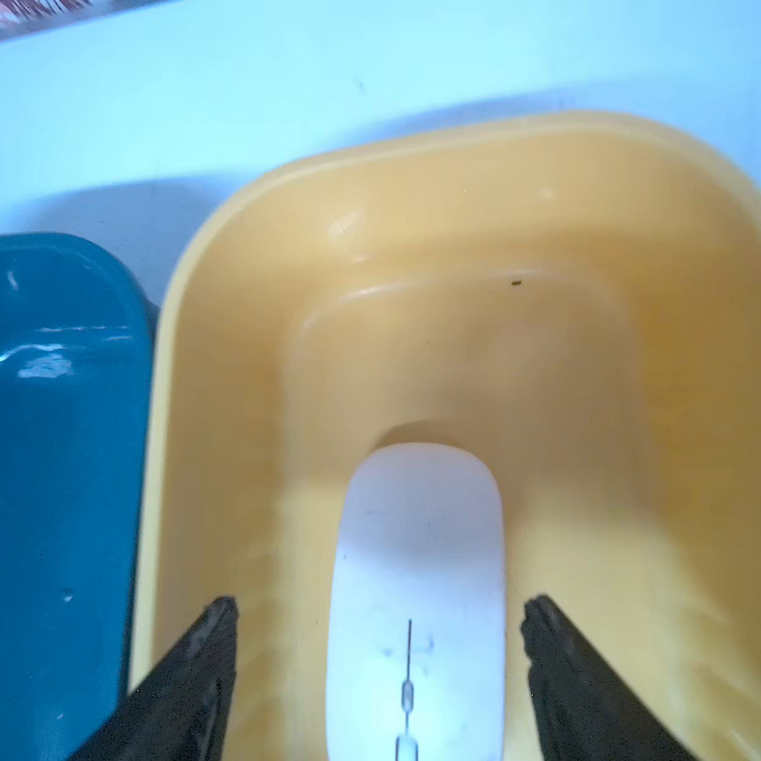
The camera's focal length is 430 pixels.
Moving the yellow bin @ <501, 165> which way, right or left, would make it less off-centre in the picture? Left
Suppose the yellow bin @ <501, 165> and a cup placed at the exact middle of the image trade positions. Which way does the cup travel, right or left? Right
